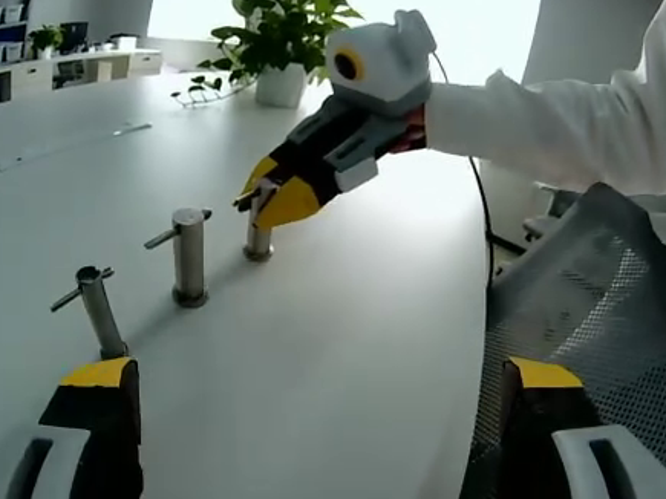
<question>Depth ordering question: the spot at pixel x=538, y=213 in front of the spot at pixel x=308, y=11 relative to the camera? True or false?</question>
<answer>false</answer>
<question>Which lies at a shorter distance from the camera: the spot at pixel x=189, y=71 or the spot at pixel x=279, y=426?</question>
<answer>spot at pixel x=279, y=426</answer>
<question>which is nearer, the spot at pixel x=179, y=280 or the spot at pixel x=530, y=274</question>
<answer>spot at pixel x=179, y=280</answer>
